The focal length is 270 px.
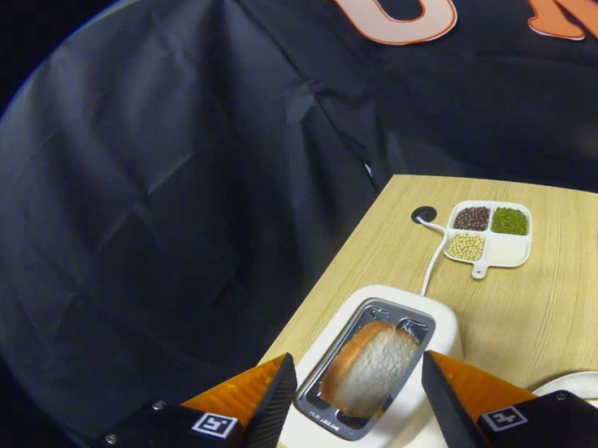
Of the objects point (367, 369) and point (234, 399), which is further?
point (367, 369)

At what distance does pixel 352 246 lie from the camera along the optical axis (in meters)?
0.558

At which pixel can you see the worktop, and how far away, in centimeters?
(561, 311), 21.0 centimeters

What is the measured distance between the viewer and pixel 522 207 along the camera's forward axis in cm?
35.8

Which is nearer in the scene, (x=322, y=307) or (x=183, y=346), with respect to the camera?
(x=322, y=307)

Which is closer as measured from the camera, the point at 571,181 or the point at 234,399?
the point at 234,399

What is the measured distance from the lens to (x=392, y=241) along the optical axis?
503 mm

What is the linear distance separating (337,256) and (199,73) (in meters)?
0.701

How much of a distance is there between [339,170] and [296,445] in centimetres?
86.0

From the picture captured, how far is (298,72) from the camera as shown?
73.2 cm

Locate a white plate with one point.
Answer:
(589, 389)

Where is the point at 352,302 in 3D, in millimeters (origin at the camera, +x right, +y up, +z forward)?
(52, -90, 253)

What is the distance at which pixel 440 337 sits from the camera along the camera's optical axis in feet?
0.561

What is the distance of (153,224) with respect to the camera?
0.639 meters

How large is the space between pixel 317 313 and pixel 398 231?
249 millimetres

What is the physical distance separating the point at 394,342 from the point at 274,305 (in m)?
0.763

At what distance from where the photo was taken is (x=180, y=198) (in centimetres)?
67.4

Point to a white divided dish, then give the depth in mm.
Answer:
(489,238), 360 mm

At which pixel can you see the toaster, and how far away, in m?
(373,376), 0.154 m

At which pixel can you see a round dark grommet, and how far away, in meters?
(422, 213), 0.511 meters

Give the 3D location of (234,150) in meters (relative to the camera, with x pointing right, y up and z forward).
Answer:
(-0.196, 0.245, 0.742)

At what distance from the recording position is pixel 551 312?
8.72 inches
